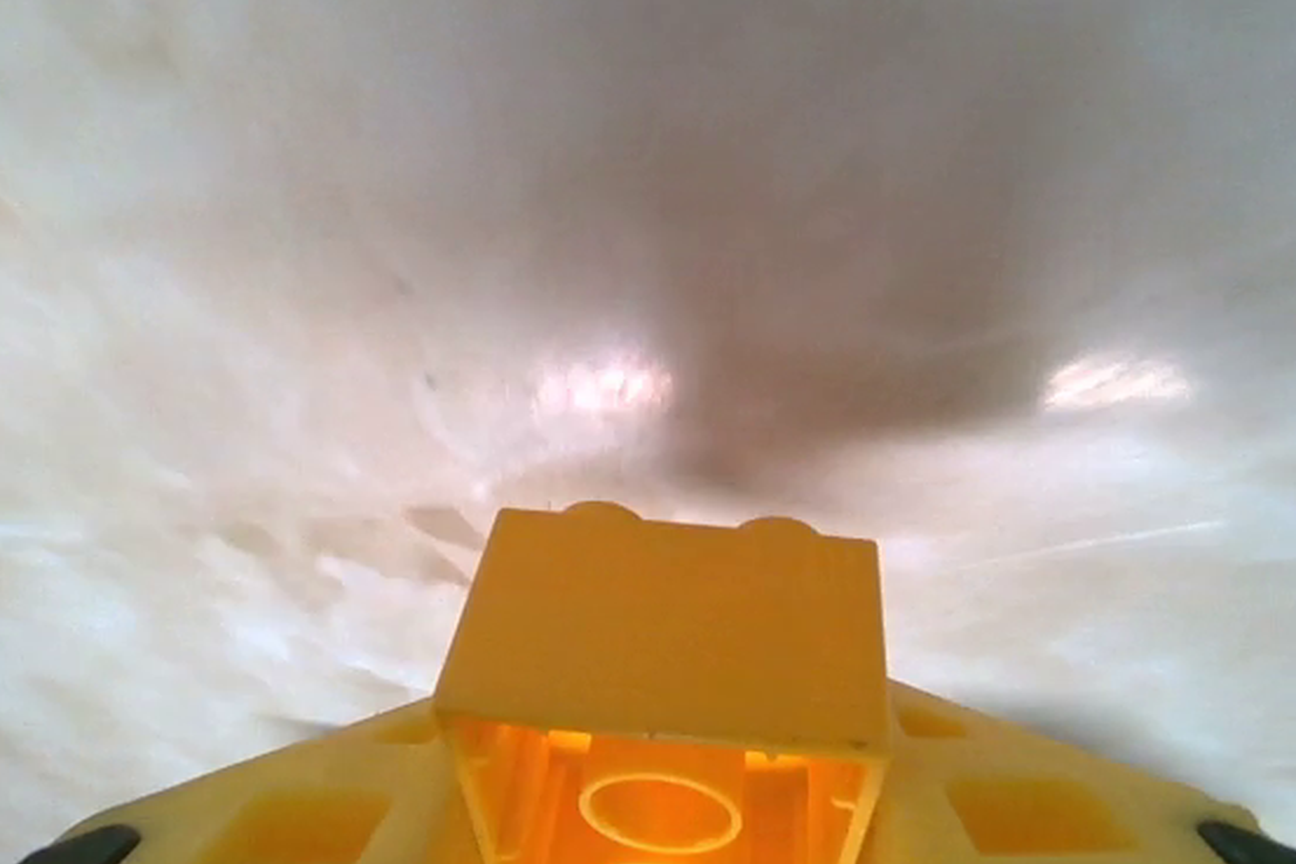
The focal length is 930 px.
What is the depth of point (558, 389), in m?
0.113
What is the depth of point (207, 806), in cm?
6.6
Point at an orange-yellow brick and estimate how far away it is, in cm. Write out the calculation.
Pixel: (662, 633)
Endpoints: (441, 717), (887, 717)
Apparent size = 887 - 441 = 446 px
Real size: about 3.3 cm
Depth = focal length * real size / apparent size = 930 * 3.3 / 446 = 6.9 cm
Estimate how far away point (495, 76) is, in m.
0.092
